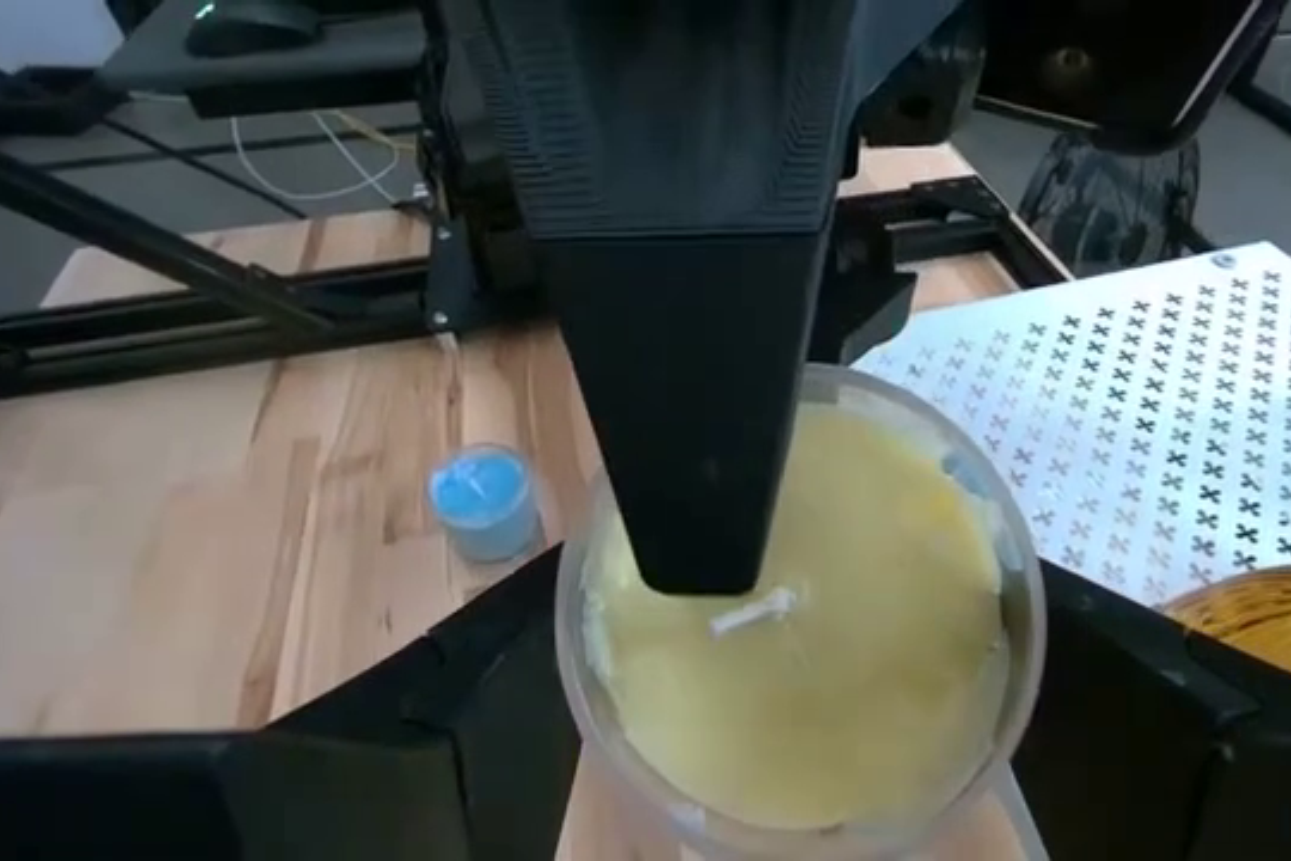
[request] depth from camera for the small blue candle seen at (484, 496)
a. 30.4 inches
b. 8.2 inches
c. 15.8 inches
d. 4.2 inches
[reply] c.
